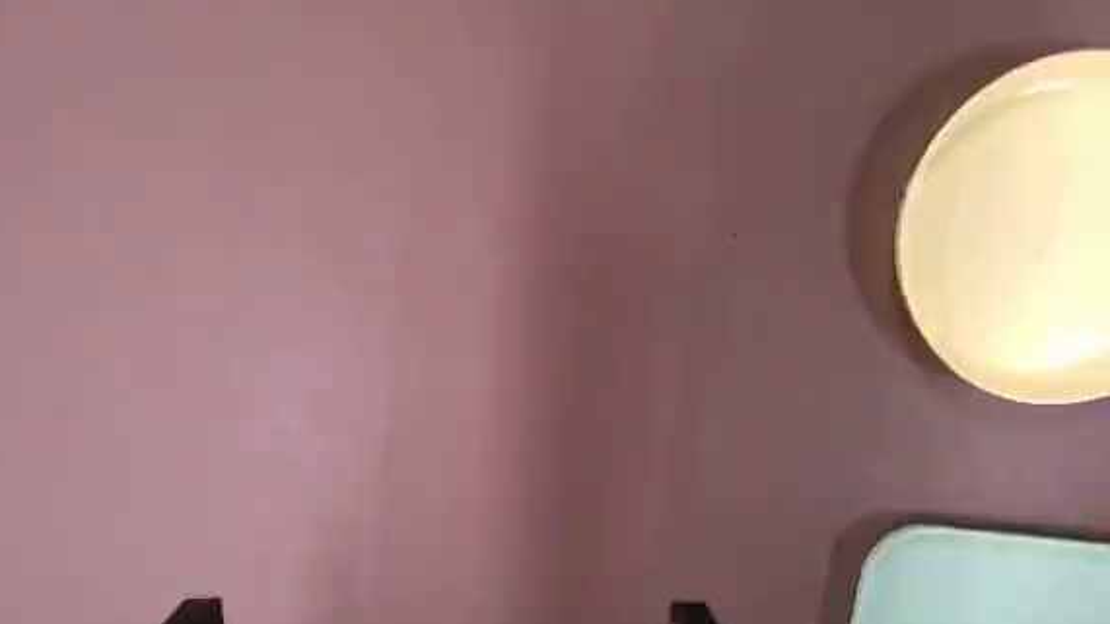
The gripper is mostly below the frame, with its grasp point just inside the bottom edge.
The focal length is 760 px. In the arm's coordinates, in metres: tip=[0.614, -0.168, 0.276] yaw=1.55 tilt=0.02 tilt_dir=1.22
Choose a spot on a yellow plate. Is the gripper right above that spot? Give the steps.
Yellow plate: at (1004, 220)
Spot straight below the gripper: (474, 392)
Offset right in the picture ≈ 0.293 m
Offset up in the picture ≈ 0.094 m
Picture right, in the arm's axes = (cos(yaw), sin(yaw)) = (cos(1.55), sin(1.55)) = (0.021, 1.000)
Picture up, in the arm's axes = (-sin(yaw), cos(yaw)) = (-1.000, 0.021)
Move = offset right · picture right + offset up · picture up = 0.293 · (0.021, 1.000) + 0.094 · (-1.000, 0.021) = (-0.088, 0.295) m
Goal = tip + move = (0.614, -0.168) + (-0.088, 0.295) = (0.526, 0.127) m
Distance to move = √((-0.088)² + 0.295²) = 0.308 m
Lined up (within 0.02 m)? 0.308 ≥ 0.02, so no
